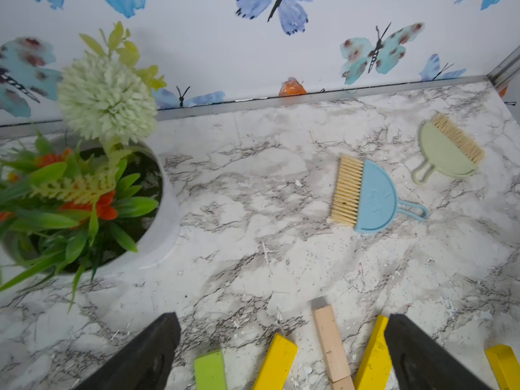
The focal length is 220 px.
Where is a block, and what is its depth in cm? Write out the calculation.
Pixel: (283, 350)
Edges: (264, 361), (289, 372)
Apparent size = √((289 - 264)² + (372 - 361)²) = 27 px
True size ≈ 3.2 cm
Depth = focal length · true size / apparent size = 220 · 3.2 / 27 = 26.1 cm
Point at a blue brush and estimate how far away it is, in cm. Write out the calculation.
Pixel: (366, 202)
Edges: (376, 232), (387, 174)
Apparent size = √((387 - 376)² + (232 - 174)²) = 59 px
True size ≈ 10.0 cm
Depth = focal length · true size / apparent size = 220 · 10.0 / 59 = 37.3 cm
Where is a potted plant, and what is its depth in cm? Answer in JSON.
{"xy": [47, 221], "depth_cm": 12.4}
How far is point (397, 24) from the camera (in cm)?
36.2
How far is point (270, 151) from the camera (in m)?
0.364
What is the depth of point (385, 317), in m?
0.293
